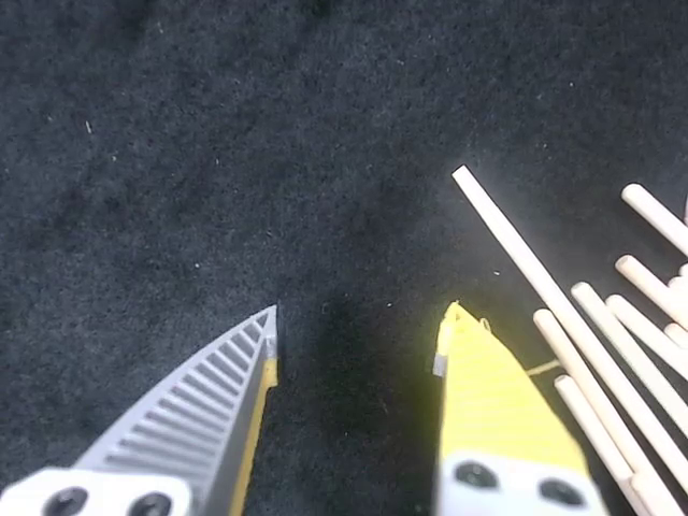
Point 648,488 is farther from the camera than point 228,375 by 0.05 m.
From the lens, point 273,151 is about 0.15 m away.
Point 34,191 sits 0.14 m from the camera.
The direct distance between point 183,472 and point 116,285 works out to 0.09 m.
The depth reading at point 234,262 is 0.15 m.
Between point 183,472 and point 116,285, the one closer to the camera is point 183,472.
